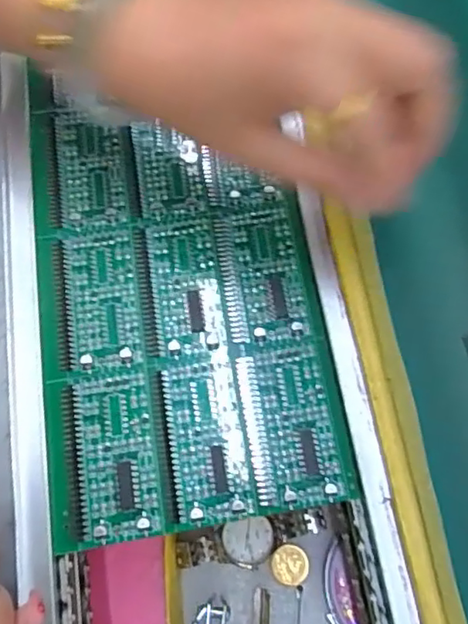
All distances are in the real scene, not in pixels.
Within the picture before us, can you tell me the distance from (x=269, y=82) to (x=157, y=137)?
0.123 m

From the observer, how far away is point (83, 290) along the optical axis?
0.267m

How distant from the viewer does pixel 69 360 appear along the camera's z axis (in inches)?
10.13

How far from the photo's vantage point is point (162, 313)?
0.263 m

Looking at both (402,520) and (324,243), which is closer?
(402,520)

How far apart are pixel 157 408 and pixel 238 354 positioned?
0.139 ft

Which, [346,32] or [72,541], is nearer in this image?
[346,32]

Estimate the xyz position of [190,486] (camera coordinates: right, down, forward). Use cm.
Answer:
(-1.8, 7.2, 24.2)

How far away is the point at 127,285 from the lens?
0.268 meters

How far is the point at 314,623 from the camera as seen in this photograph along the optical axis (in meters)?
0.294

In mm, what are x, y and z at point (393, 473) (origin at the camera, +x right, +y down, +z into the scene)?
(64, 65, 229)

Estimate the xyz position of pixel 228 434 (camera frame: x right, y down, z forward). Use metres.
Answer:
(-0.002, 0.052, 0.248)

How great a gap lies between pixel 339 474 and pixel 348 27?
171mm

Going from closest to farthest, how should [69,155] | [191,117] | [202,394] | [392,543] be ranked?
[191,117], [392,543], [202,394], [69,155]

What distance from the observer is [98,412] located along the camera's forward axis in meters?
0.251

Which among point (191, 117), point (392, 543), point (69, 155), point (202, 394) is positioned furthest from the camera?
point (69, 155)

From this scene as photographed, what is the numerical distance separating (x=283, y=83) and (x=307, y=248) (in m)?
0.104

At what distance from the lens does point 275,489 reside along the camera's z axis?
0.241 meters

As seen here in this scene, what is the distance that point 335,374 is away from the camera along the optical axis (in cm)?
25.5

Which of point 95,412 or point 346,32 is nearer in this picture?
point 346,32

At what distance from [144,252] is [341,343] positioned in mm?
102

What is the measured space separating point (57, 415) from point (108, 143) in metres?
0.136

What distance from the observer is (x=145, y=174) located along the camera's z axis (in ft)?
0.933
